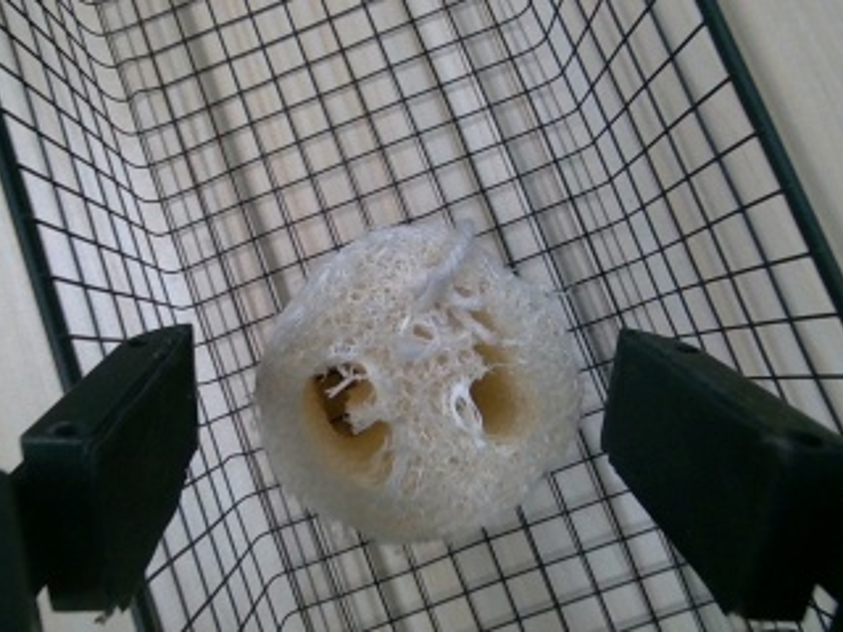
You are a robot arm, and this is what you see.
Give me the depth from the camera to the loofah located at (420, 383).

10.6 centimeters

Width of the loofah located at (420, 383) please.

5.8 centimeters

